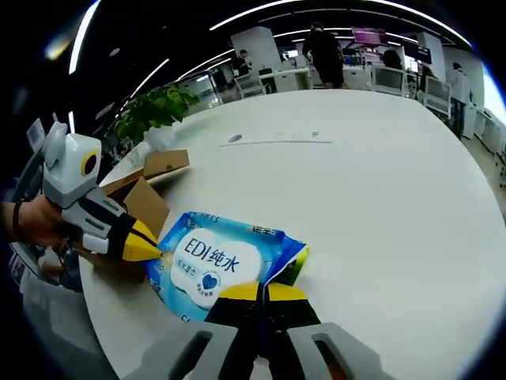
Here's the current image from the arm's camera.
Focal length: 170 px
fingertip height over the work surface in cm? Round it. 4 centimetres
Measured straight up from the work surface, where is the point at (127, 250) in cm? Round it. 8 centimetres
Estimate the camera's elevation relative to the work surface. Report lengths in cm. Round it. 16 centimetres
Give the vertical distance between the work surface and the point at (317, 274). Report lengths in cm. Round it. 0 centimetres
